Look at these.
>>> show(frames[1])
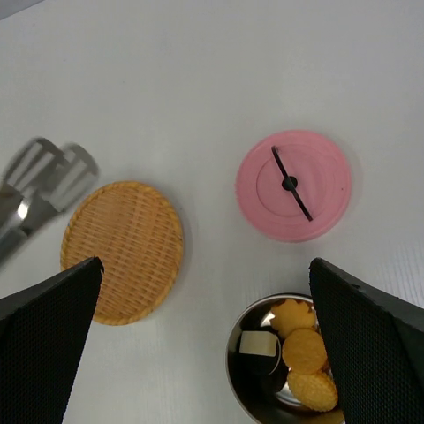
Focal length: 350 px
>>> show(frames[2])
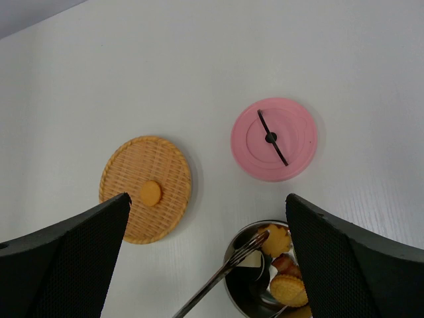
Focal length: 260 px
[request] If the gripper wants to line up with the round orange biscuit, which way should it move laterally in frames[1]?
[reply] Right
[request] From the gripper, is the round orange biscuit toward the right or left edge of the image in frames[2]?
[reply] Right
